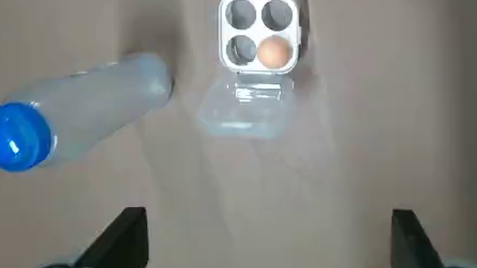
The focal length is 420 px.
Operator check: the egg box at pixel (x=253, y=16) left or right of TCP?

left

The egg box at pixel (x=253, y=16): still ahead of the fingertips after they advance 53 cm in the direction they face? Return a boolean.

False

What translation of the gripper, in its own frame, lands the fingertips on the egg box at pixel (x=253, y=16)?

Left by 5.1 cm, up by 8.4 cm, forward by 39.3 cm

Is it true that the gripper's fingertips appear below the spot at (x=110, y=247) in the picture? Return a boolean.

False

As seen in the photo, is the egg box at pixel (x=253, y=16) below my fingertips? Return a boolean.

False

